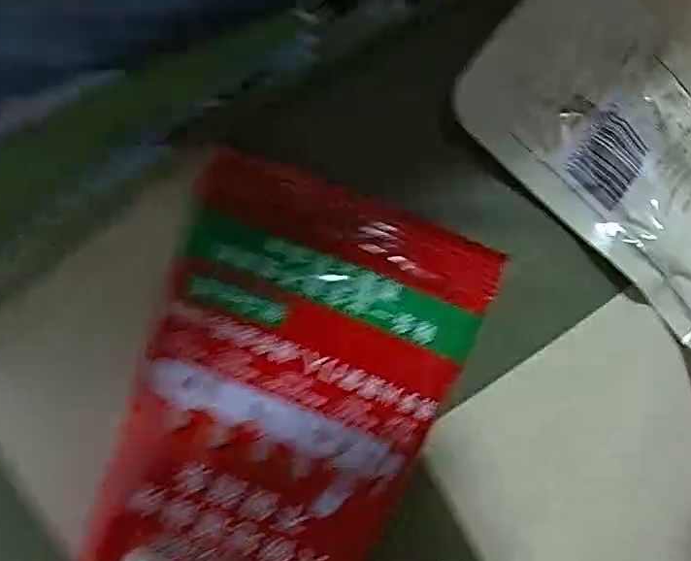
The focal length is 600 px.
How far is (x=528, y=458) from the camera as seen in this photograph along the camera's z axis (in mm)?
131

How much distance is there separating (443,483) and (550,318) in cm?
4.5

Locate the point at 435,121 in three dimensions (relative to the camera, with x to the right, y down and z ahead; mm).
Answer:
(21, -36, 133)

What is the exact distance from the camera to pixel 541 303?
0.133 meters

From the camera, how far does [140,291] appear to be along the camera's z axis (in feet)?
0.413

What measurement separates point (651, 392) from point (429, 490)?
0.062 meters

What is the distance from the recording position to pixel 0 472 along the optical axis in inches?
4.77

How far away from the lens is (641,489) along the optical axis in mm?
134

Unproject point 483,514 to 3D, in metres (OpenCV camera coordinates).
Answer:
(0.034, 0.052, 0.130)

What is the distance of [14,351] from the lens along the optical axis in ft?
0.405

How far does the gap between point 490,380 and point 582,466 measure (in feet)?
0.108

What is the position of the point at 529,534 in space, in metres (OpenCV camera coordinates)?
(0.047, 0.058, 0.131)

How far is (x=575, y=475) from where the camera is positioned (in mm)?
132

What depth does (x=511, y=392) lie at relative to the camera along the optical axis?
13.2 centimetres

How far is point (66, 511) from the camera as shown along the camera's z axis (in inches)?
4.79
